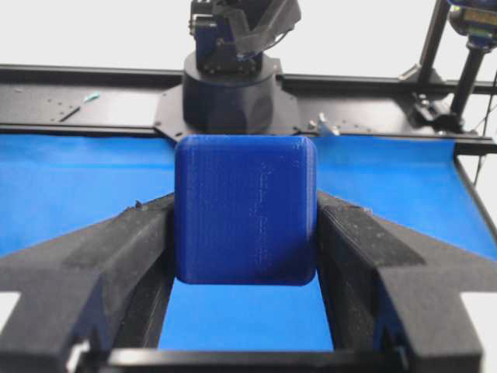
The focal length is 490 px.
Q: Let's figure out how wide the blue block at 244,210 is. Report lengths in centimetres.
A: 3.9 cm
Q: Tell me which of the black frame rail at 77,74 and the blue block at 244,210 is more distant from the lens.
A: the black frame rail
